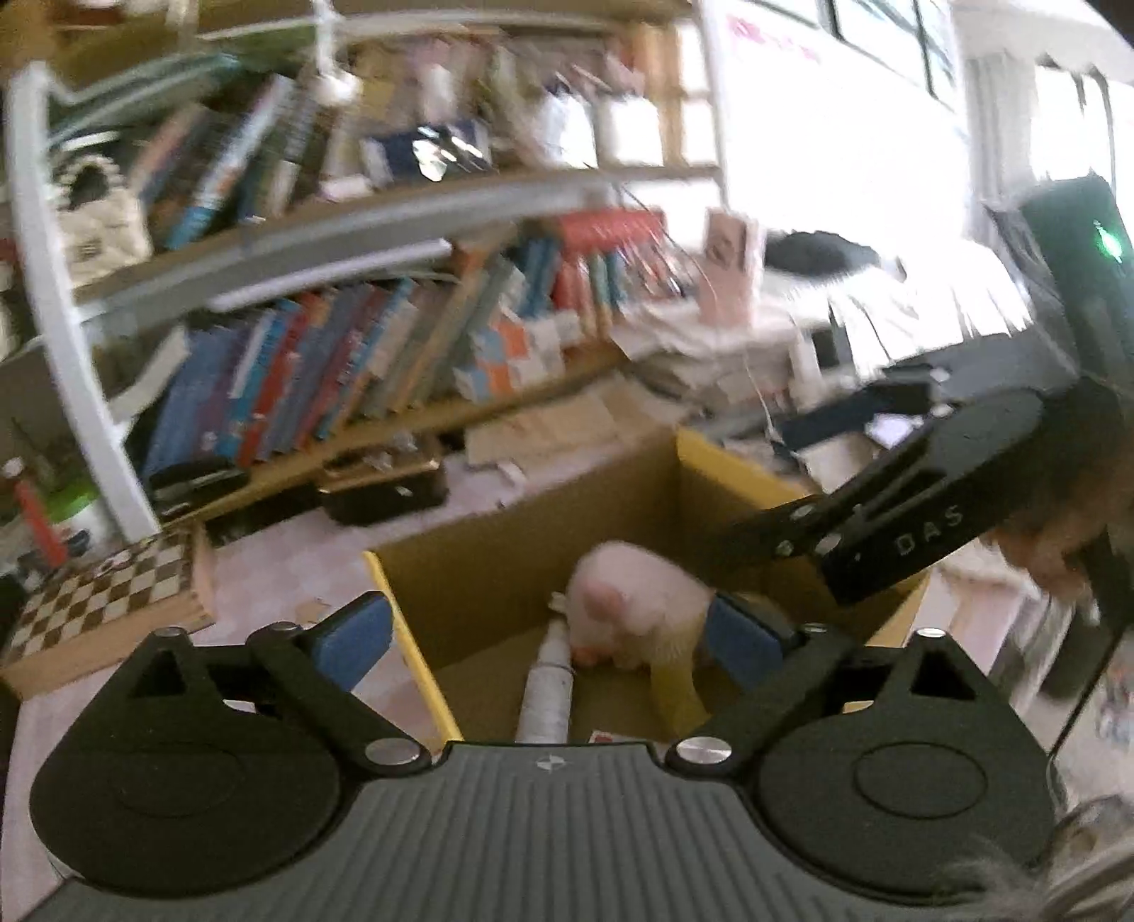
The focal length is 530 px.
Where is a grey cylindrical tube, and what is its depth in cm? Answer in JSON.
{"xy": [549, 684], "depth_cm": 30.3}
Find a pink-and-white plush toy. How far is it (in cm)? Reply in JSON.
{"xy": [638, 603], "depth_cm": 30.4}
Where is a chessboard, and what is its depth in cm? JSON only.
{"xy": [106, 596], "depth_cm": 38.7}
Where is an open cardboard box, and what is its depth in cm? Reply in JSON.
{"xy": [495, 567], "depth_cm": 34.3}
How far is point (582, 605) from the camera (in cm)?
31.6
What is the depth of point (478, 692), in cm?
33.9
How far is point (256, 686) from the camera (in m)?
0.079
